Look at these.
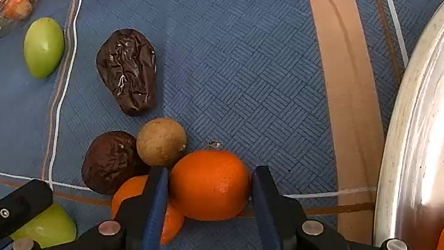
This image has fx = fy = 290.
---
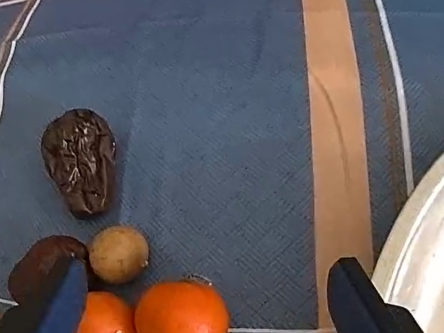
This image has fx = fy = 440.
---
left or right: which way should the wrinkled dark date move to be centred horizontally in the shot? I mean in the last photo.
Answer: right
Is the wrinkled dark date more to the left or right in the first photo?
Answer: left
